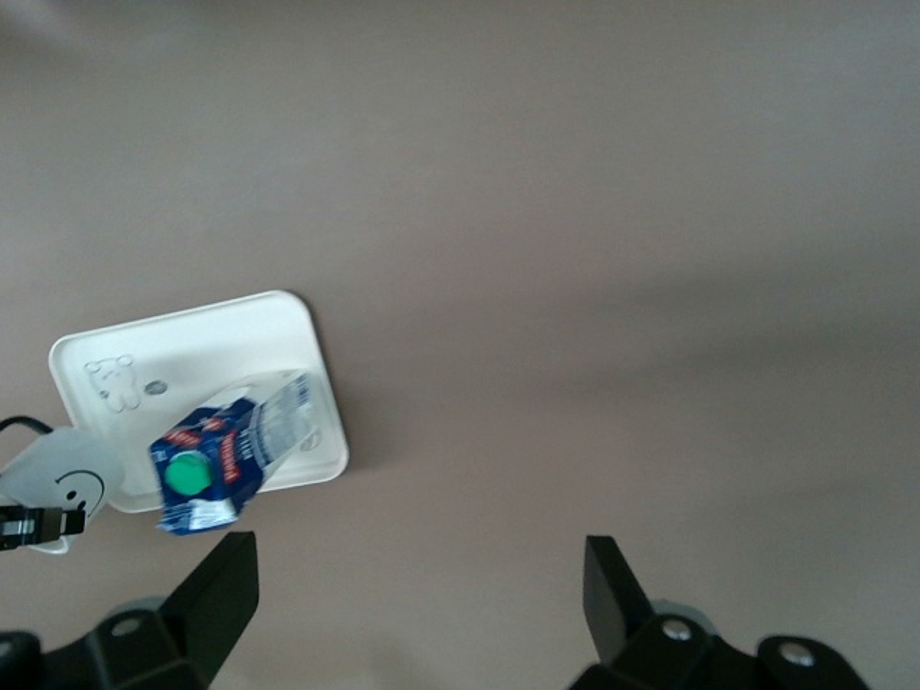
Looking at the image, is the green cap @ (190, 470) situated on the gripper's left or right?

left

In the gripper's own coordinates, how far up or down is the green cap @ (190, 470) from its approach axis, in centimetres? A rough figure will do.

7 down

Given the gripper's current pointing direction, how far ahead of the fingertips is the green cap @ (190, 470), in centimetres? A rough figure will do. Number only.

26

